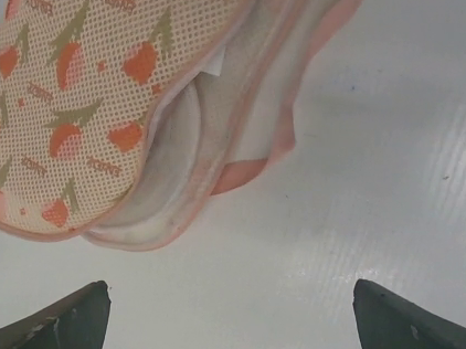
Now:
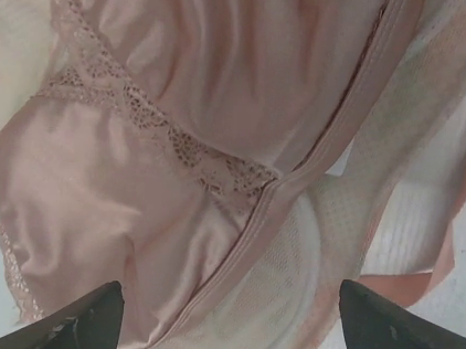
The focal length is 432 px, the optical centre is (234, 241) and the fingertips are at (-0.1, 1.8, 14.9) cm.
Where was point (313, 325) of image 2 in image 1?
[190, 190]
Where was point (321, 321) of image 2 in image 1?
[197, 187]
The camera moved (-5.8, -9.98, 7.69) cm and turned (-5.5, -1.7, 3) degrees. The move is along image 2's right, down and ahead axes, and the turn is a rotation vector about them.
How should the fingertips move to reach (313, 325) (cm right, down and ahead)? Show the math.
Match in image 1: (190, 190)
Lens distortion: small
With the camera's turn undone = (190, 190) rotated by (5.5, 1.7, -3) degrees = (199, 150)
Disparity in y = 150 − 325 = -175 px
Pixels from centre = 150 − 241 = -91 px
Depth = (focal length × move down − pixels from centre × move ahead) ÷ disparity = (432 × (-9.98) − (-91) × 7.69) ÷ (-175) = (-4311.36 − (-699.79)) ÷ (-175) = -3611.57 ÷ (-175) = 20.6 cm
Right of the camera = (x − centre x) × depth ÷ focal length = (313 − 234) × 20.6 ÷ 432 = 3.8 cm
Down from the camera = (y − centre y) × depth ÷ focal length = (325 − 241) × 20.6 ÷ 432 = 4.0 cm
Offset = (right, down, depth) − fingertips = (3.8, 4.0, 20.6) − (-0.1, 1.8, 14.9) = (3.9, 2.2, 5.7) cm
Would the fingertips close on that exact spot? no
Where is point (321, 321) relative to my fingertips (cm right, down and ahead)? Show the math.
Match in image 1: (197, 187)
Lens distortion: small
With the camera's turn undone = (197, 187) rotated by (5.5, 1.7, -3) degrees = (205, 146)
Disparity in y = 146 − 321 = -175 px
Pixels from centre = 146 − 241 = -95 px
Depth = (focal length × move down − pixels from centre × move ahead) ÷ disparity = (432 × (-9.98) − (-95) × 7.69) ÷ (-175) = (-4311.36 − (-730.55)) ÷ (-175) = -3580.81 ÷ (-175) = 20.5 cm
Right of the camera = (x − centre x) × depth ÷ focal length = (321 − 234) × 20.5 ÷ 432 = 4.1 cm
Down from the camera = (y − centre y) × depth ÷ focal length = (321 − 241) × 20.5 ÷ 432 = 3.8 cm
Offset = (right, down, depth) − fingertips = (4.1, 3.8, 20.5) − (-0.1, 1.8, 14.9) = (4.2, 2.0, 5.6) cm
Would the fingertips close on that exact spot? no
